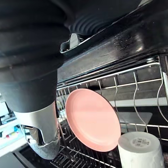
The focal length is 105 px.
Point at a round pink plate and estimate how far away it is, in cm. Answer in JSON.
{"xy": [91, 119], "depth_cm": 36.3}
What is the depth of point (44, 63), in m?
0.103
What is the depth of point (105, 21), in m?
0.150
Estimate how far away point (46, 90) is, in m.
0.120
